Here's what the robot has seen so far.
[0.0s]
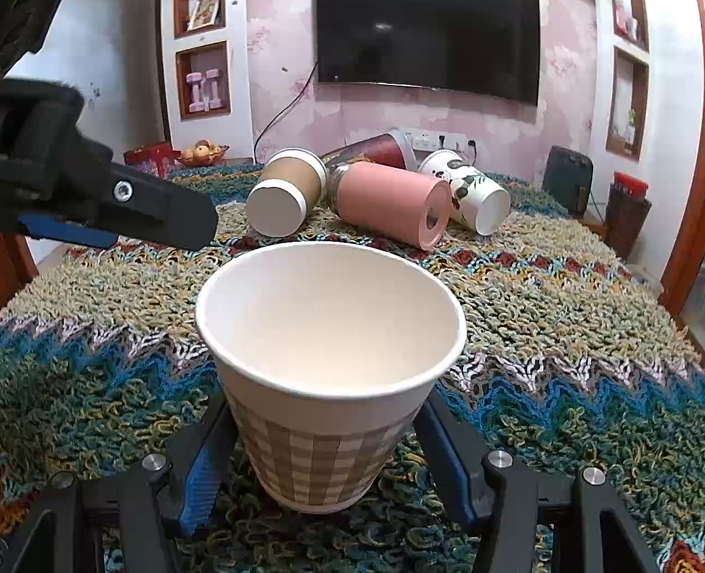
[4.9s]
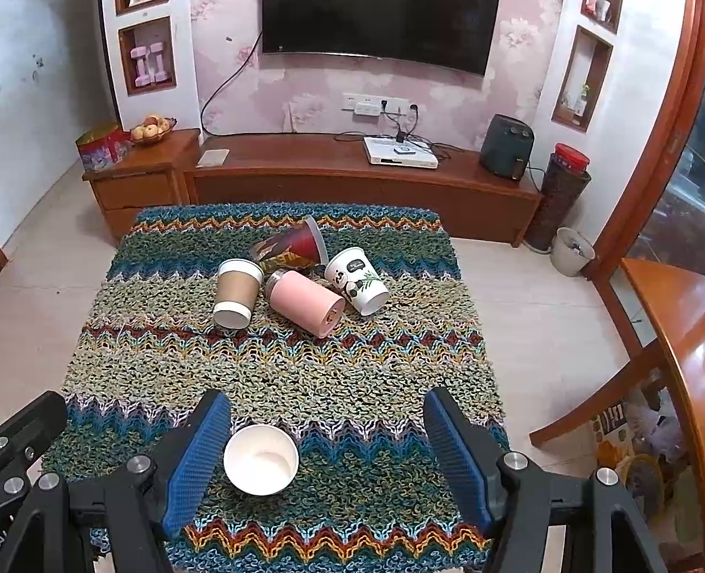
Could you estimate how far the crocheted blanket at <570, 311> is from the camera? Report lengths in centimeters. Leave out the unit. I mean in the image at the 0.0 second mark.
22.5

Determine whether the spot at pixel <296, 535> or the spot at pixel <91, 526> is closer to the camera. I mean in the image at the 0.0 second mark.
spot at pixel <91, 526>

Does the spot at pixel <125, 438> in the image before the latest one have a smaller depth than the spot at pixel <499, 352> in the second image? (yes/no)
Yes.

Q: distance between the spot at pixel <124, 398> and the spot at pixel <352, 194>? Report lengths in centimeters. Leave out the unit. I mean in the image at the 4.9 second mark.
129.8

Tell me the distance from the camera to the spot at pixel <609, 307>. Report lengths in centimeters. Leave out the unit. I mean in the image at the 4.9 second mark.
152.8

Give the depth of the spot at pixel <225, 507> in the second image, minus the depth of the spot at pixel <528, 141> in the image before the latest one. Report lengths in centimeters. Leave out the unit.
-117.9

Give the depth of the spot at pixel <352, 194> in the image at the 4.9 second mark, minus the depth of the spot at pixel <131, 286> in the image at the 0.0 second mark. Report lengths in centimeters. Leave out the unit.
125.9

